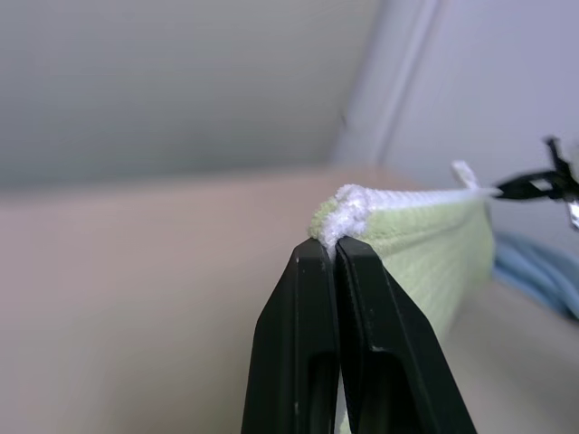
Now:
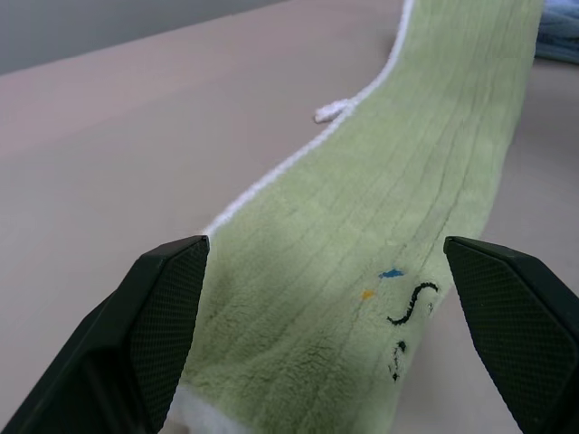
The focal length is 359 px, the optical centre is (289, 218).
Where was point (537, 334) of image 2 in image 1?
on the gripper
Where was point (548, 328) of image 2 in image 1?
on the gripper
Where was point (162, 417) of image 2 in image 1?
on the gripper
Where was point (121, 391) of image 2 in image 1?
on the gripper
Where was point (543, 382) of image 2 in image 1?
on the gripper
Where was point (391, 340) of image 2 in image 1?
out of view
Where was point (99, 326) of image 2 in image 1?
on the gripper
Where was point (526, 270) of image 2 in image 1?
on the gripper
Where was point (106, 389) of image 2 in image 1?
on the gripper
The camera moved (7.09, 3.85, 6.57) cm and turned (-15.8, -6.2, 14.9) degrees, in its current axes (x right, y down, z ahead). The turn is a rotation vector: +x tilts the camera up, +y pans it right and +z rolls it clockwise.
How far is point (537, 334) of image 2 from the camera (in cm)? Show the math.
In image 1: it moves with the camera, so can't triangulate
Estimated depth ≈ 6.7 cm
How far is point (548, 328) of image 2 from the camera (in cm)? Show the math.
In image 1: it moves with the camera, so can't triangulate
Estimated depth ≈ 6.4 cm
